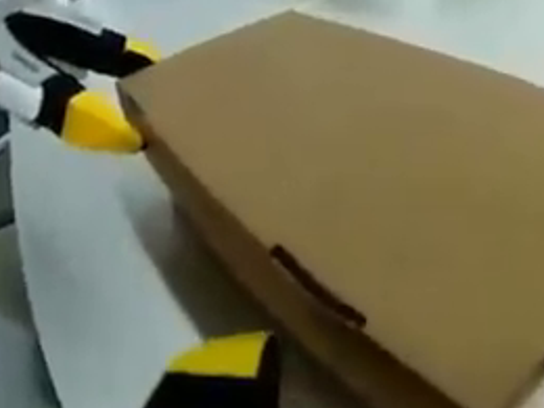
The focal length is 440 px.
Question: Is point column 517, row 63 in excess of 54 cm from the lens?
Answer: No.

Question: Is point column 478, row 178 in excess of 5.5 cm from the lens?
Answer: Yes.

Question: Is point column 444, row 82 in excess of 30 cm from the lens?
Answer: No.

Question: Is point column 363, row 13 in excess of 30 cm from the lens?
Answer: Yes.

